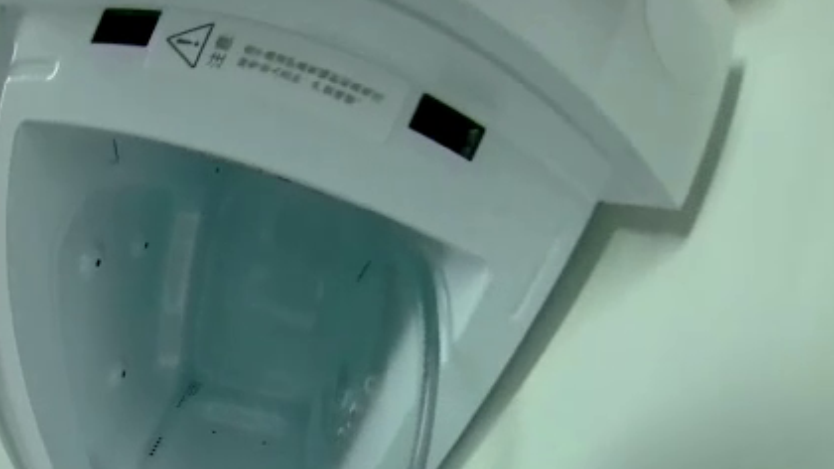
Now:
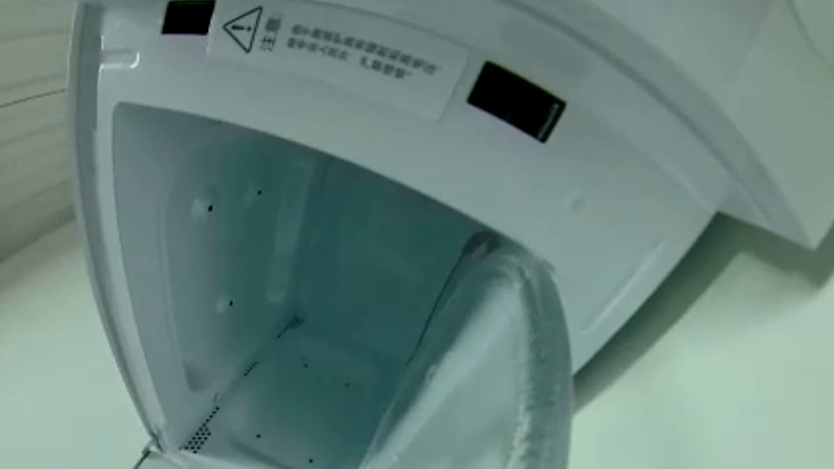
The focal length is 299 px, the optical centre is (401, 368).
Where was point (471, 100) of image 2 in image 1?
[412, 125]
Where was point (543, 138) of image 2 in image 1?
[469, 157]
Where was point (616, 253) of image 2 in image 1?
[530, 245]
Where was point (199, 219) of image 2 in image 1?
[87, 276]
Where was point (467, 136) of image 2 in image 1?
[410, 155]
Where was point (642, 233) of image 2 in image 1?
[547, 227]
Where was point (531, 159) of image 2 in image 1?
[462, 175]
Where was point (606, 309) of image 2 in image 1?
[529, 293]
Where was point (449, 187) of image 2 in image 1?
[395, 202]
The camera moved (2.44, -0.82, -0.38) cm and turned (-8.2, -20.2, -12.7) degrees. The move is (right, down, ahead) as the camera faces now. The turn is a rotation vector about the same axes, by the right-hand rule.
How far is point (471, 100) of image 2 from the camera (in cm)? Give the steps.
In image 1: (412, 125)
Lens distortion: too large to triangulate
Depth by eye ≈ 5.7 cm
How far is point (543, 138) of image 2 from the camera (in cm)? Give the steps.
In image 1: (469, 157)
Lens distortion: too large to triangulate
Depth by eye ≈ 5.9 cm
